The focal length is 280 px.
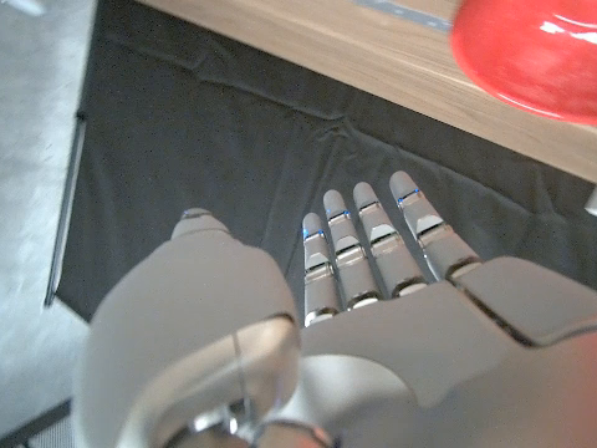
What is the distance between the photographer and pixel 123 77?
82.8 cm

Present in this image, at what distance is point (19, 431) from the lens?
1.225 meters

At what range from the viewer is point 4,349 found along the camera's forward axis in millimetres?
1082

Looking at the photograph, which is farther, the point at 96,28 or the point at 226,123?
the point at 96,28

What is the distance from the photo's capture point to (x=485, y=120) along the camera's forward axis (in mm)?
397

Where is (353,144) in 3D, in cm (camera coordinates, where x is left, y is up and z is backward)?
(-11.8, 15.1, -57.1)

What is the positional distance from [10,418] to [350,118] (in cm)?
165.9

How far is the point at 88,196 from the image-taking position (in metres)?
0.918

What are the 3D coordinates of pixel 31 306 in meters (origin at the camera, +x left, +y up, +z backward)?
(0.926, -0.269, -1.074)

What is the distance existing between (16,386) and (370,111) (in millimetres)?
1564

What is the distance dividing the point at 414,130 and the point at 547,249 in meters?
0.309

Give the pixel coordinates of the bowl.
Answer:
[595, 55]

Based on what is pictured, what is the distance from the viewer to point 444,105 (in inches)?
16.53

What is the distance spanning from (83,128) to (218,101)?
486 millimetres

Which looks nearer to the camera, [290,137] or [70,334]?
[290,137]

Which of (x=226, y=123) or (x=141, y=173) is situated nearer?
(x=226, y=123)

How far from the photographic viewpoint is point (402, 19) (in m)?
0.290

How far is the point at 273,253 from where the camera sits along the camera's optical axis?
2.175ft
